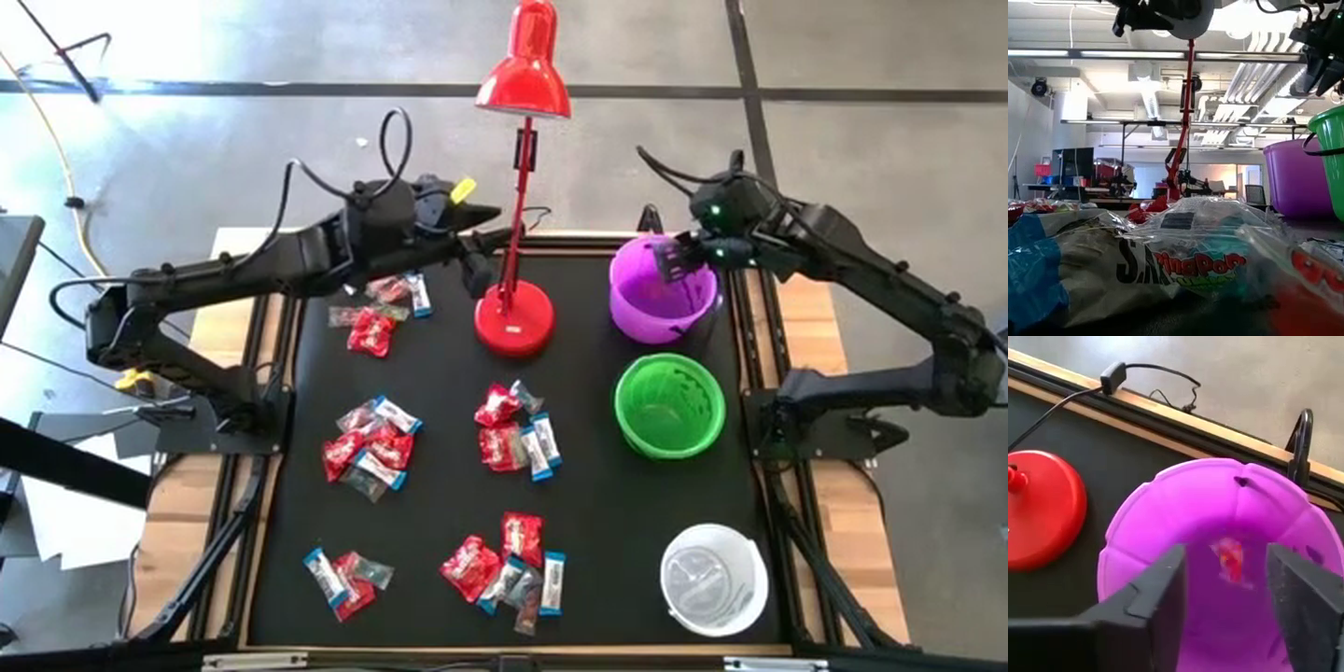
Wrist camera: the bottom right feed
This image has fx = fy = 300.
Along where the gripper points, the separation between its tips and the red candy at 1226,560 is 20 cm.
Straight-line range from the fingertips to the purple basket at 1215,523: 23 cm.
